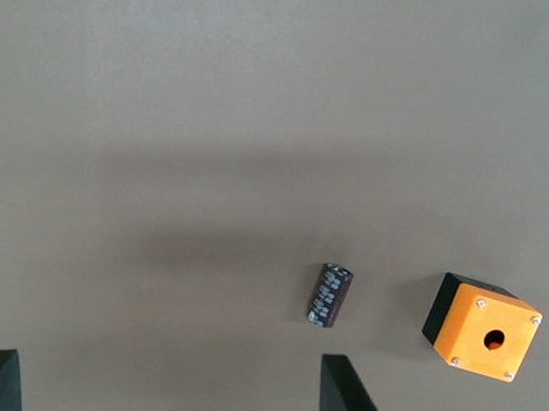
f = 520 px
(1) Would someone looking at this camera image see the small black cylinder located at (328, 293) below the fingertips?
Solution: No.
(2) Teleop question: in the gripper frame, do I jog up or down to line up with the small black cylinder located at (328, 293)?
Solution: Go down.
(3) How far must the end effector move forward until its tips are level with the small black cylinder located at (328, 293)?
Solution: 35.2cm forward.
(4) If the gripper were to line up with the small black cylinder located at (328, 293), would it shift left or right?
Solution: Should be right.
